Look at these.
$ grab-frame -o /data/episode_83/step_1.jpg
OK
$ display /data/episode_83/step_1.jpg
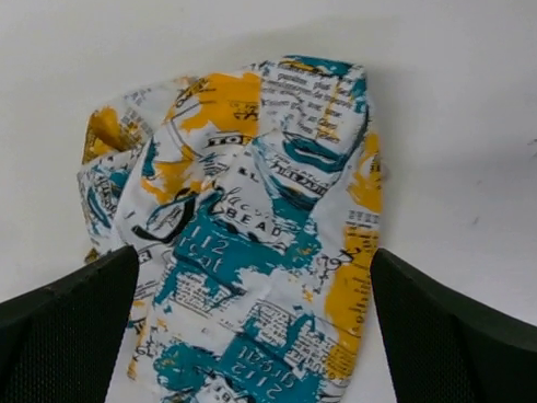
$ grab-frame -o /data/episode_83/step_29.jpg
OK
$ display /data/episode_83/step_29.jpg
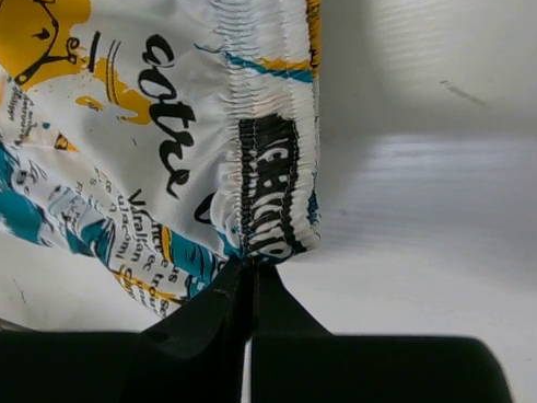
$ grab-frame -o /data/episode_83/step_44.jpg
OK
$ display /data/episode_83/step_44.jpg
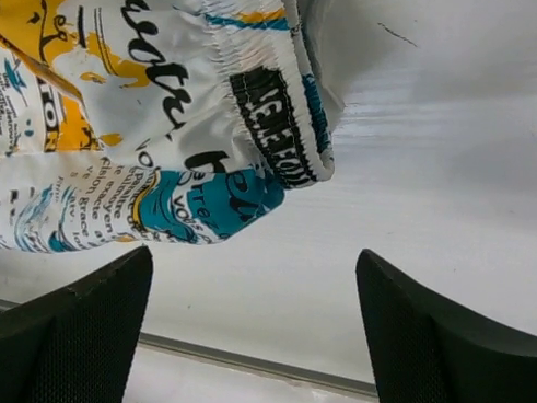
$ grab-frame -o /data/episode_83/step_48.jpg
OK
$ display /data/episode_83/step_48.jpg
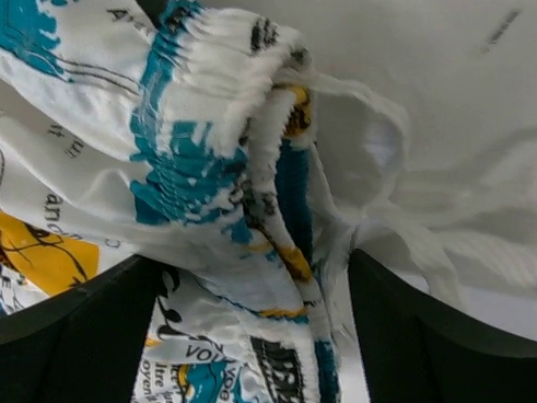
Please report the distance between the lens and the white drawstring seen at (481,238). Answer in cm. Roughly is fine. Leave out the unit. 12
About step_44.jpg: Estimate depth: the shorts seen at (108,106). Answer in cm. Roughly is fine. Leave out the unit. 15
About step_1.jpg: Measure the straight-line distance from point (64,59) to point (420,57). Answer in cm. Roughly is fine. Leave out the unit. 39
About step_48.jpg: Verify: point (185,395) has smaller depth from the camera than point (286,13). no
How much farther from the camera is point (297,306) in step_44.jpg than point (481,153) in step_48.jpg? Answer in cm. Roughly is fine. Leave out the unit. 19
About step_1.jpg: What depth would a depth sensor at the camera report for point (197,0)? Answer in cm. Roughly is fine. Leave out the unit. 44
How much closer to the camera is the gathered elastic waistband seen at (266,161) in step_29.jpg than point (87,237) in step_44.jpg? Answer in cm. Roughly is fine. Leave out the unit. 6
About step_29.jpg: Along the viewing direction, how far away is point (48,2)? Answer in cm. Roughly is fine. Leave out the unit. 18
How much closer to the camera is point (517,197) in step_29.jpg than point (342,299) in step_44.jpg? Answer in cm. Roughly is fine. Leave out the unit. 12
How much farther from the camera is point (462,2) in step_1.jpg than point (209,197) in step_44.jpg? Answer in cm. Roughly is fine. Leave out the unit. 23
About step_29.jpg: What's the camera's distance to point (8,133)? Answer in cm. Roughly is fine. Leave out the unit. 25
